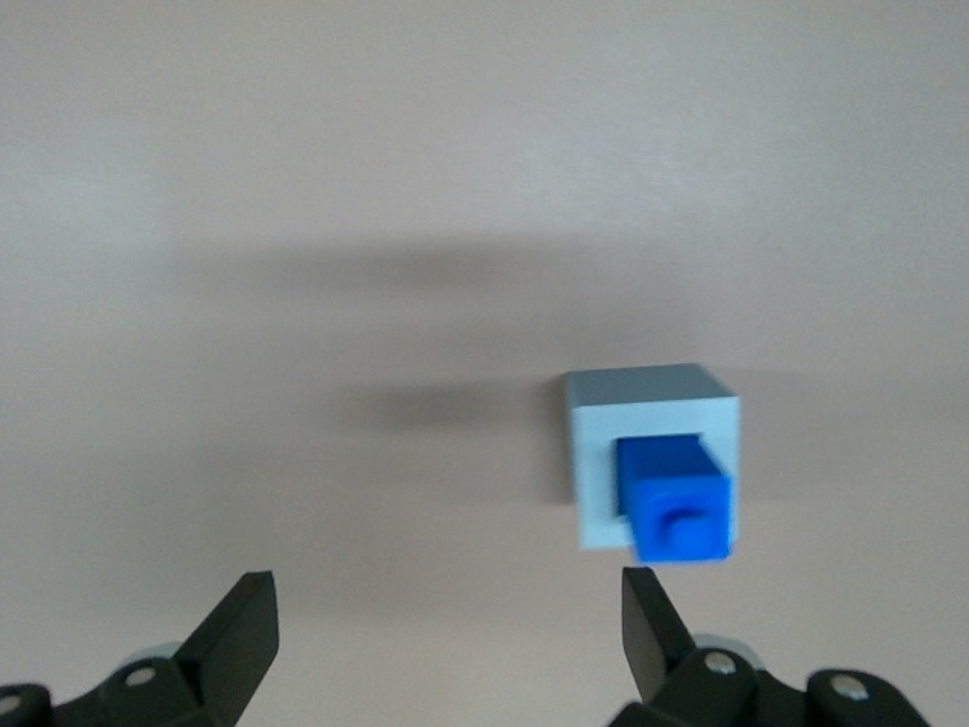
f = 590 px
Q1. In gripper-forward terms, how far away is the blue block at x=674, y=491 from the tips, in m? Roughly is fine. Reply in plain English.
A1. To be level with the blue block at x=674, y=491, the gripper must still advance 0.14 m.

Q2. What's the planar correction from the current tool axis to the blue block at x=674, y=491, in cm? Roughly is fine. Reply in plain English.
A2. Aligning the claw with the blue block at x=674, y=491 in the gripper frame takes 10 cm to the right and 3 cm down.

